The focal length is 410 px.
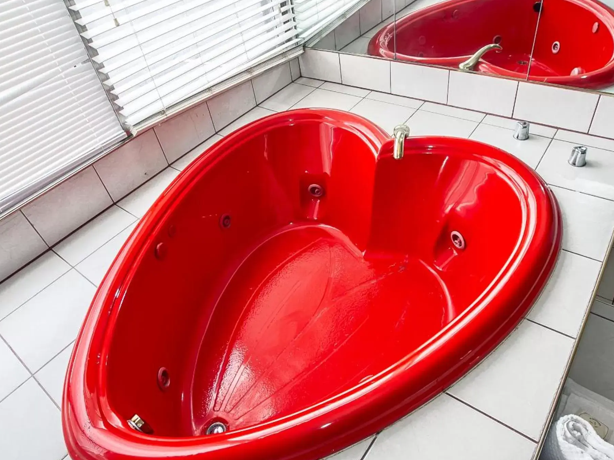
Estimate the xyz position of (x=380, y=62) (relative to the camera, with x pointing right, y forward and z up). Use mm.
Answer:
(311, 1674, 705)

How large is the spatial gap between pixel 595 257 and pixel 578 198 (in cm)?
22

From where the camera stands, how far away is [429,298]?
4.71 feet

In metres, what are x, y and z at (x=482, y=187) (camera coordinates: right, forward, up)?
(0.57, 1.29, 0.14)

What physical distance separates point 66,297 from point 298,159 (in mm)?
960

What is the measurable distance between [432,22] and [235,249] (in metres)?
1.28

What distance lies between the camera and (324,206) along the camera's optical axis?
1.74 metres

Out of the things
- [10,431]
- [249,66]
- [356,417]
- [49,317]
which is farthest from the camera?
[249,66]

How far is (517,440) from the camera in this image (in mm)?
752

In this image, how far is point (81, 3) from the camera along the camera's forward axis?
119cm

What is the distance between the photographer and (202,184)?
147cm

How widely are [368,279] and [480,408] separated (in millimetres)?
767

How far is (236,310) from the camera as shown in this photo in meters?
1.52

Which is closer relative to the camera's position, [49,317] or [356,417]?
[356,417]

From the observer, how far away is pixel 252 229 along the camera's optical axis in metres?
1.69

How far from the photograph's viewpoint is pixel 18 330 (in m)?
1.13

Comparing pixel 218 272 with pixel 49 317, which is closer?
pixel 49 317

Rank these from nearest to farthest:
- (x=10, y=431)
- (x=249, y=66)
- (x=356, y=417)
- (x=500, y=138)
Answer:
(x=356, y=417), (x=10, y=431), (x=500, y=138), (x=249, y=66)

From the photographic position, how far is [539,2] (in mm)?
1402

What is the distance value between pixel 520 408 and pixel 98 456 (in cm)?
82

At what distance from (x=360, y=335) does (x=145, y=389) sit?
0.68 m

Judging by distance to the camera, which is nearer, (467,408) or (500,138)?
(467,408)

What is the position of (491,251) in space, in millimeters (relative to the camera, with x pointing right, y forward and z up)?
(566, 1241, -65)
